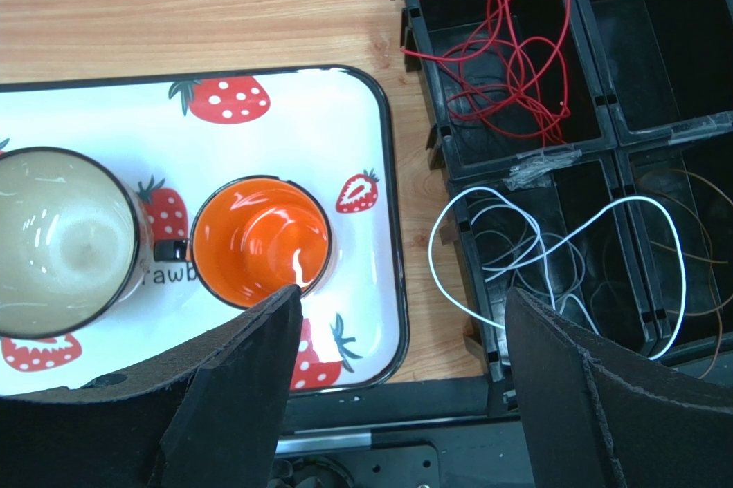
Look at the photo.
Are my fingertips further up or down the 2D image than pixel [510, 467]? In the 2D image, the fingertips appear further up.
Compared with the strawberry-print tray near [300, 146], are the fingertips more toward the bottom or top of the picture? The fingertips are nearer the bottom of the picture than the strawberry-print tray near [300, 146].
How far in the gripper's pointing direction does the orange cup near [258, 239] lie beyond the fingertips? I'd say 15.0 cm.
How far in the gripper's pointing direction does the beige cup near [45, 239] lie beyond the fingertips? I'd say 13.5 cm.
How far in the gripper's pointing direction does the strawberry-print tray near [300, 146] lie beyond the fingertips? I'd say 22.4 cm.
